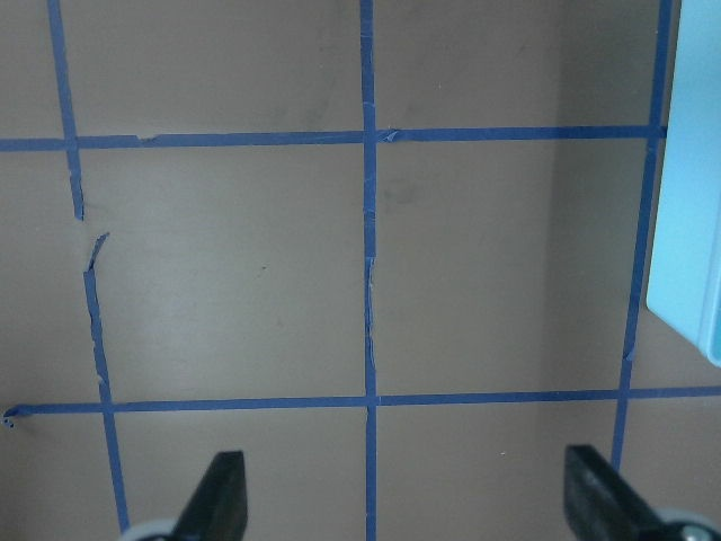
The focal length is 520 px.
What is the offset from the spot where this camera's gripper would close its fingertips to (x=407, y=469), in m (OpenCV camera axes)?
(0.031, 0.136, 0.351)

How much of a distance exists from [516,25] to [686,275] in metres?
0.236

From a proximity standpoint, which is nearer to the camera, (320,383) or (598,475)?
(598,475)

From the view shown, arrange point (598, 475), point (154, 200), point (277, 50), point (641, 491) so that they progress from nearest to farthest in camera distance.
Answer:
point (598, 475)
point (277, 50)
point (154, 200)
point (641, 491)

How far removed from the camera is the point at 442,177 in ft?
1.452

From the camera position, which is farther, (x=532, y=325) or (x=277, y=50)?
(x=532, y=325)

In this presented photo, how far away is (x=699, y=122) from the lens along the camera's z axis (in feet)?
1.286

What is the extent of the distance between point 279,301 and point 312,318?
33 mm

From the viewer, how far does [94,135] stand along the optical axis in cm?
43.0

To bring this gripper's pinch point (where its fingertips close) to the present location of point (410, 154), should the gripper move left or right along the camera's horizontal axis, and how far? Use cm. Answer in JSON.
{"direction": "right", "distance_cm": 2.8}

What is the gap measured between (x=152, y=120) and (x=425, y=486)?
0.418 meters

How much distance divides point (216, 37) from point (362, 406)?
341mm

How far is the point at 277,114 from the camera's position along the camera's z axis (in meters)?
0.428

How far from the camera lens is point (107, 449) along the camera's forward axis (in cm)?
50.0

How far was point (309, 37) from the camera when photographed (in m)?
0.414

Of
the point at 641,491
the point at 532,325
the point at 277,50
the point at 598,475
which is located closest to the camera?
the point at 598,475

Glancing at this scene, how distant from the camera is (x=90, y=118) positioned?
1.399 feet

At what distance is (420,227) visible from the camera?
45.3 cm

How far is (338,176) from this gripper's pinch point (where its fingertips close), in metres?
0.314

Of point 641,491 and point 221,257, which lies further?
point 641,491

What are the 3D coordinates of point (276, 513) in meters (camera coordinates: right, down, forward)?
(-0.086, 0.241, 0.521)

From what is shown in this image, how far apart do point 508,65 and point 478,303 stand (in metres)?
0.201

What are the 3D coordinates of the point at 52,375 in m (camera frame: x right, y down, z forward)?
(-0.286, 0.097, 0.481)

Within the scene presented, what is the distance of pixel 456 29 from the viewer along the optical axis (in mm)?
414

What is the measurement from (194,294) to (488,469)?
326 mm

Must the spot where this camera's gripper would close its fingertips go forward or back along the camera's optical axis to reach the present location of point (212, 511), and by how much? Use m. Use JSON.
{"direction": "back", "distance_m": 0.046}

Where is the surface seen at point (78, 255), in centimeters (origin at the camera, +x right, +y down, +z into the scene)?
(-24.7, -1.3, 45.4)
